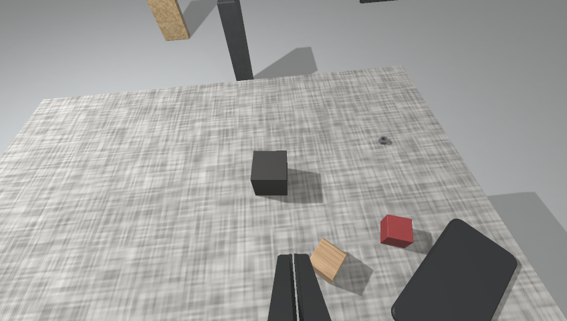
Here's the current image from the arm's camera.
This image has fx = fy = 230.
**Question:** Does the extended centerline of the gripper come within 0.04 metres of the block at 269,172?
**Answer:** Yes

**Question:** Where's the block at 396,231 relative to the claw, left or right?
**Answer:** Right

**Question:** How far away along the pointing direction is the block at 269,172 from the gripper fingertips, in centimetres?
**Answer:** 18.0 centimetres

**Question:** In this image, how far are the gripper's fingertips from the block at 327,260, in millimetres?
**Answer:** 146 millimetres

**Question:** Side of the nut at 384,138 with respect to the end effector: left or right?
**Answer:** Right

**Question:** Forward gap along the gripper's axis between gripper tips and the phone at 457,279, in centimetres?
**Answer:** 10.0 centimetres

